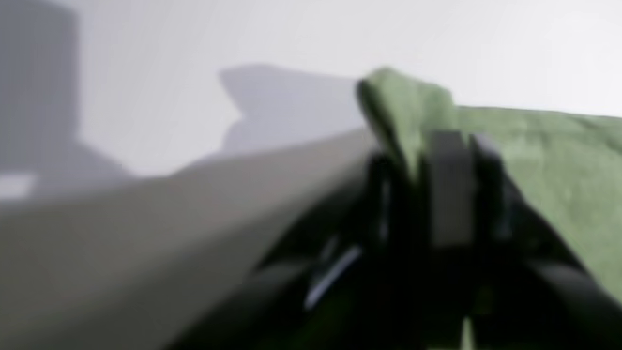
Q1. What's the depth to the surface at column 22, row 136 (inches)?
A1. about 5.5 in

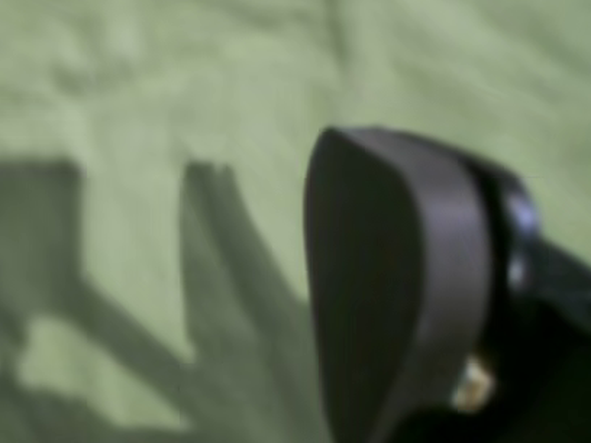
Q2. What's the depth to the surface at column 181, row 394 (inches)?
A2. about 7.8 in

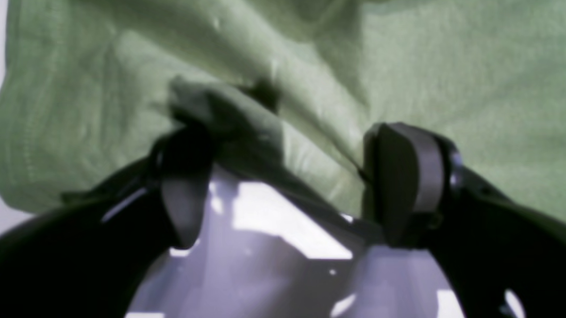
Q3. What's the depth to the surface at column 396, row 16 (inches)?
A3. about 4.0 in

